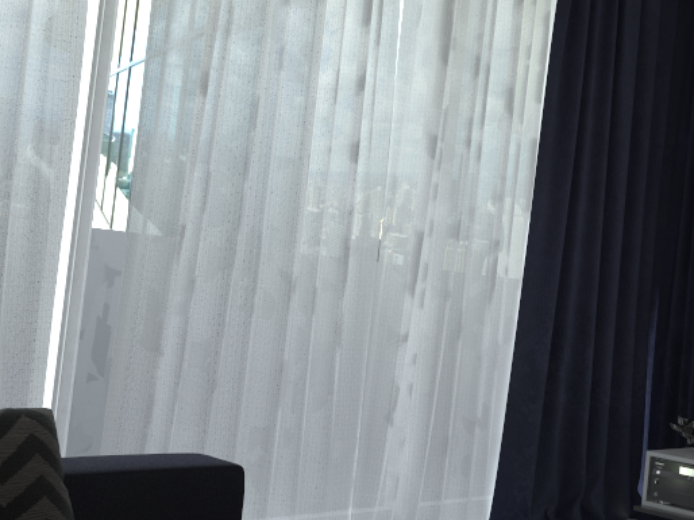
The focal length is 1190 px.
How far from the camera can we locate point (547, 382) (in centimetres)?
514

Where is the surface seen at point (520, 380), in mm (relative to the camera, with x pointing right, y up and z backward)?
(713, -492, -4945)

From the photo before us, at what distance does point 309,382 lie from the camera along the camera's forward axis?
407 centimetres

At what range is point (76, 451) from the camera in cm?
361

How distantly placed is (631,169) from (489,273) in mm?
1197

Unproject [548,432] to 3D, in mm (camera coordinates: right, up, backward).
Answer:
(861, -735, -5143)

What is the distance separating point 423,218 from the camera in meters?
4.33

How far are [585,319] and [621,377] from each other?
1.49 feet

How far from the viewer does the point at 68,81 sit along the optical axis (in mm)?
3287

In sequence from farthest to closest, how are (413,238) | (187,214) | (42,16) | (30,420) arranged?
(413,238) → (187,214) → (42,16) → (30,420)

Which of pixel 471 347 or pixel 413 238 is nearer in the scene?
pixel 413 238

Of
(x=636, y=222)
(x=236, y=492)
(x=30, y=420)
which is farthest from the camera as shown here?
(x=636, y=222)

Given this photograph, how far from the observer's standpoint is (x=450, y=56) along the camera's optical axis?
446cm

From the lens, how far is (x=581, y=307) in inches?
206

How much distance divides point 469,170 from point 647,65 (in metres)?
1.38

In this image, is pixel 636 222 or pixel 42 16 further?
pixel 636 222

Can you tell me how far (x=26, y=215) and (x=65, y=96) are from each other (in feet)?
1.15

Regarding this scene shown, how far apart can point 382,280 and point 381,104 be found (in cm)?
62

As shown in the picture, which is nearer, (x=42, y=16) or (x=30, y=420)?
(x=30, y=420)

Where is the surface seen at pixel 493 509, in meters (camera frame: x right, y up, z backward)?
(0.60, -1.02, -4.92)

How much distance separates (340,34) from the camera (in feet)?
13.1

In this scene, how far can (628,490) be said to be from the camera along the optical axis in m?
5.56

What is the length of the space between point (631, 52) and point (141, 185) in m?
2.78
